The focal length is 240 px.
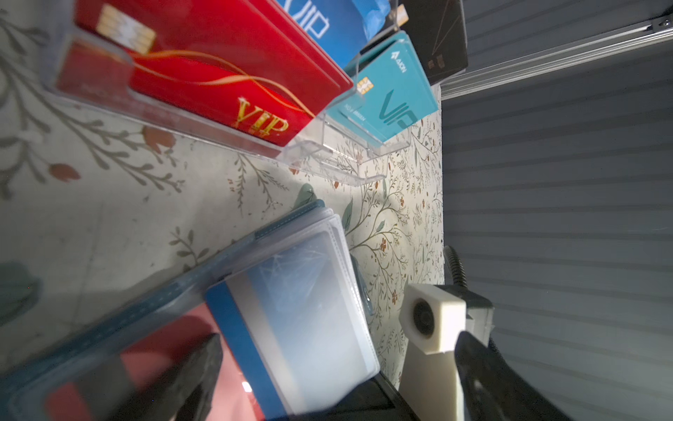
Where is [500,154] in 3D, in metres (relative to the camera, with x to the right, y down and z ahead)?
(0.431, -0.139, 0.622)

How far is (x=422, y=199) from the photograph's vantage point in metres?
0.452

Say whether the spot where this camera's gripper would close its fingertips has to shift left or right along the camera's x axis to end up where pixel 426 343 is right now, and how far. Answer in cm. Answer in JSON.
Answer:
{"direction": "right", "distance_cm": 5.4}

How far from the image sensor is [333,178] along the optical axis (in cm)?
19.9

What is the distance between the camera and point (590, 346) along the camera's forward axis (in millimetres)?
509

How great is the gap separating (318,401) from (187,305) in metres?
0.080

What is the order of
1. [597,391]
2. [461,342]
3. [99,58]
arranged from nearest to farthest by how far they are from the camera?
1. [99,58]
2. [461,342]
3. [597,391]

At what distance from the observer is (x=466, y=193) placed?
0.660 m

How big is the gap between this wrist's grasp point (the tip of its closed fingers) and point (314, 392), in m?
0.046

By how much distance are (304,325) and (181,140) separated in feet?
0.316

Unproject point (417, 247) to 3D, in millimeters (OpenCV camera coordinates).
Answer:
(143, 60, 415)

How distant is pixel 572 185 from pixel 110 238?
0.774 m

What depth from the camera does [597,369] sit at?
502 mm

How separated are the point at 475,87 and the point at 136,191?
79.7 cm

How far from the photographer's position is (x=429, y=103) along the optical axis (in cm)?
17.7

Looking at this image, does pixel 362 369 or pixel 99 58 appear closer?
pixel 99 58

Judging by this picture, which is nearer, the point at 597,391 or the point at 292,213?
the point at 292,213

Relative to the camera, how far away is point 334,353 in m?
0.123

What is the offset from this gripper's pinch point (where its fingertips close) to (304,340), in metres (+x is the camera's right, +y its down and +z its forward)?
(-0.015, 0.008, 0.021)

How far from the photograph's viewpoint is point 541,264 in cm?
56.3

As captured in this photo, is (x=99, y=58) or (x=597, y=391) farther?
(x=597, y=391)

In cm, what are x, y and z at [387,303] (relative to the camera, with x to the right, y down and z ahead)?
(6.3, 10.8, 29.2)

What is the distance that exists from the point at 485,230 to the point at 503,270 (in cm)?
10.2

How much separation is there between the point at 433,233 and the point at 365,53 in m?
0.465

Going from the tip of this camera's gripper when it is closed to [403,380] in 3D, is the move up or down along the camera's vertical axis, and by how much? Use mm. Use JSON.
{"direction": "down", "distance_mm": 58}

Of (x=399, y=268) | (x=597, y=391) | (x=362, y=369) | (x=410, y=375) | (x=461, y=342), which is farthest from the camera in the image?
(x=597, y=391)

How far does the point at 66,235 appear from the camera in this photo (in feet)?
0.242
